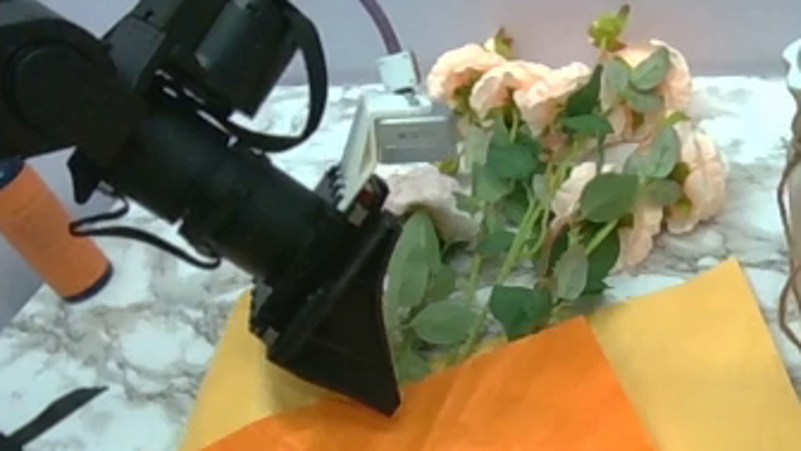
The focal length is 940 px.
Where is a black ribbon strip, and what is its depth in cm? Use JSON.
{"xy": [1, 449], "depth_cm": 73.4}
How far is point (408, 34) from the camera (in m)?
0.89
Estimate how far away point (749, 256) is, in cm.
62.8
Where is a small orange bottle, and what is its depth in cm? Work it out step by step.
Pixel: (10, 192)
Edge pixels: (15, 246), (60, 204)
Size in the image = sqrt((60 - 15)^2 + (246 - 204)^2) = 62 px
Physical size: about 5.2 cm
Distance = focal length * physical size / size in the image = 940 * 5.2 / 62 = 78.8 cm
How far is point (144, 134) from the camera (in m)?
0.44
